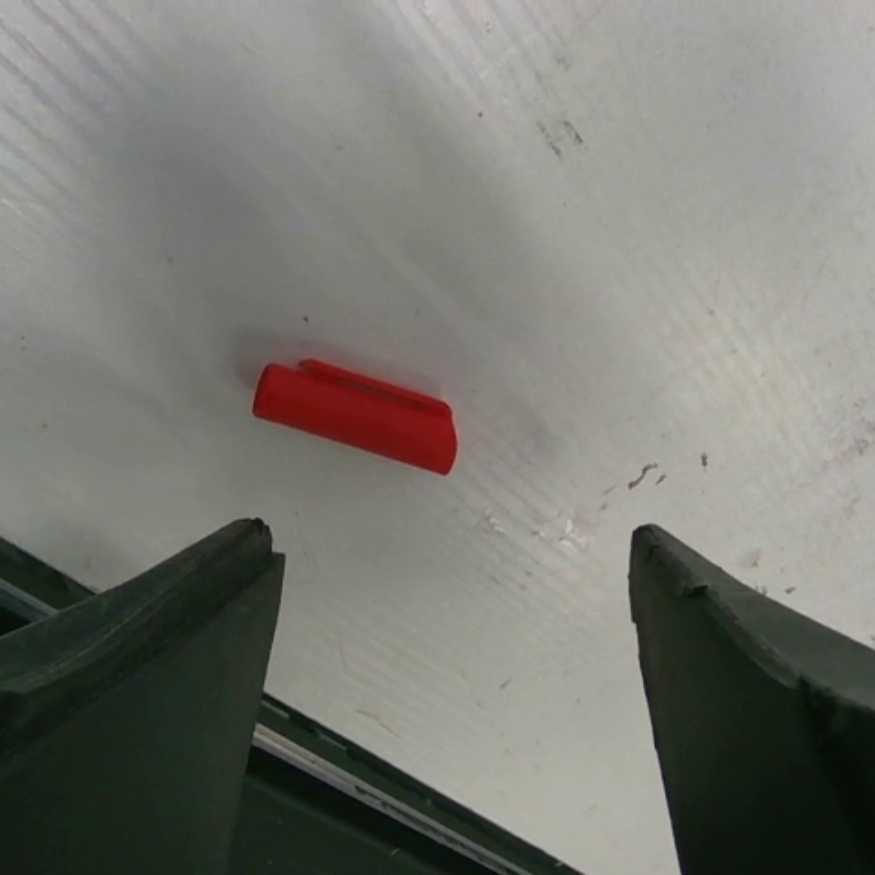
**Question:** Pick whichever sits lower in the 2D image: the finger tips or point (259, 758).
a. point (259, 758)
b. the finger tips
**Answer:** a

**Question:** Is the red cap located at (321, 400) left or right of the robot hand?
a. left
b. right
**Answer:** a

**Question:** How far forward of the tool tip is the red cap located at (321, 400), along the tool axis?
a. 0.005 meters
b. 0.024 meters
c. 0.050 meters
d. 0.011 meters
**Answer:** b

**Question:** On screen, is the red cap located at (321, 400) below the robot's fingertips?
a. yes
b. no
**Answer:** b

